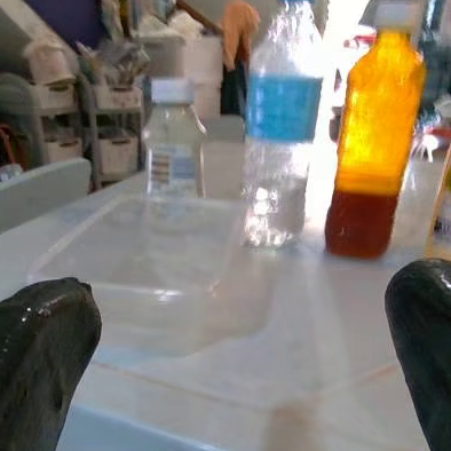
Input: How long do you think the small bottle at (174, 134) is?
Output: About 10.1 centimetres.
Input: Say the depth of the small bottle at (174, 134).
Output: About 40.6 centimetres.
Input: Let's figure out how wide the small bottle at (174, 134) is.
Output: About 5.5 centimetres.
